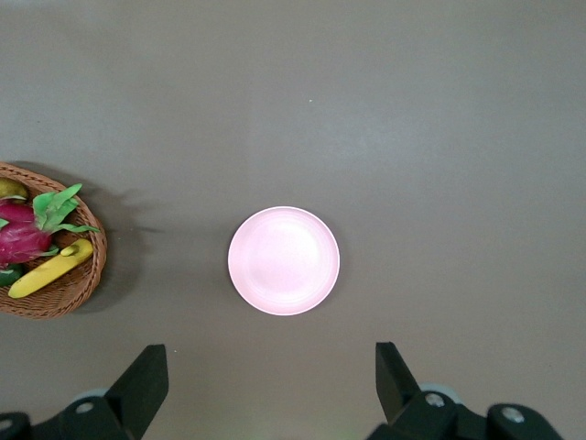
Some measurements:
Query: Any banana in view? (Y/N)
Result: Y
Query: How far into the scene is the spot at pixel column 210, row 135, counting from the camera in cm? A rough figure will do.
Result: Roughly 63 centimeters from the viewpoint.
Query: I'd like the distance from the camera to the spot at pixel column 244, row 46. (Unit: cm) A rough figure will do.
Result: It's roughly 61 centimeters from the lens.
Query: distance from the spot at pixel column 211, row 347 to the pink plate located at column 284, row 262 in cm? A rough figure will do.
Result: It comes to 22 centimeters.
